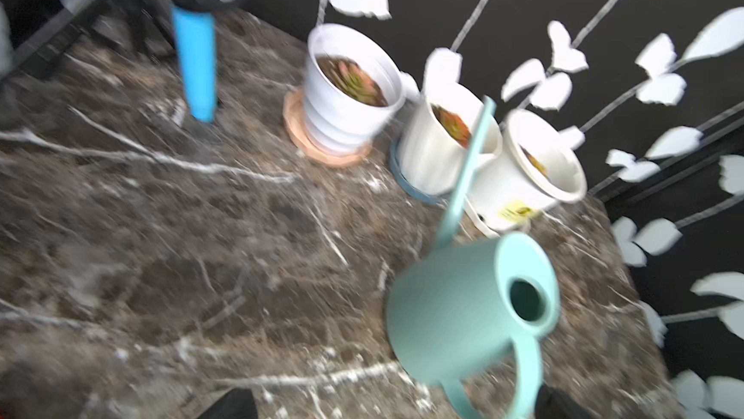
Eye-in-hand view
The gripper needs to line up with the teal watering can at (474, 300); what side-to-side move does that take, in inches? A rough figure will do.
3 inches to the right
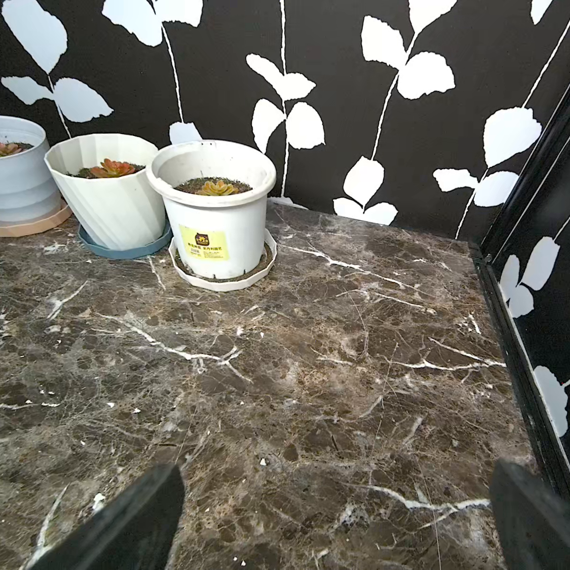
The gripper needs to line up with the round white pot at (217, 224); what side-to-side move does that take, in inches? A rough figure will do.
6 inches to the left
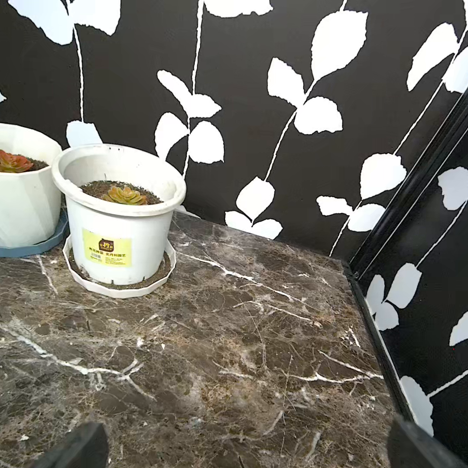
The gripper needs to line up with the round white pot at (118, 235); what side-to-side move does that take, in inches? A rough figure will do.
6 inches to the left
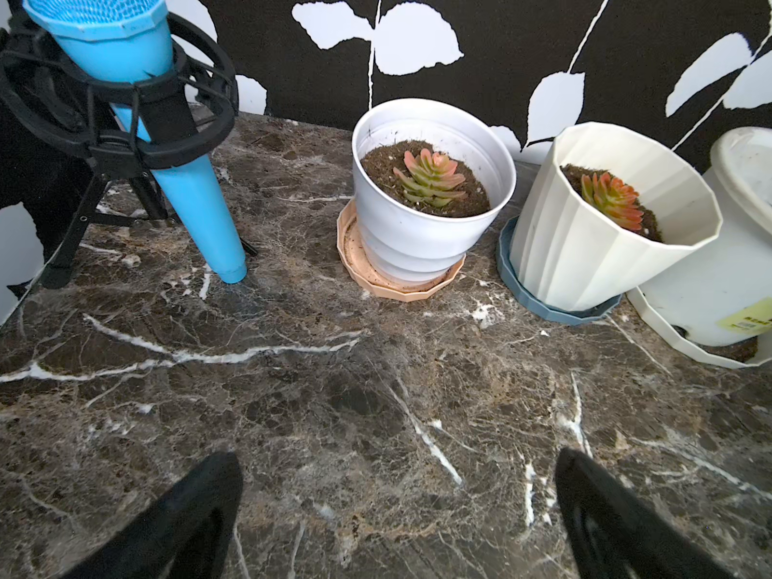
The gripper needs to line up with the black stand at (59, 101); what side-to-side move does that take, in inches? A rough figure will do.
6 inches to the left
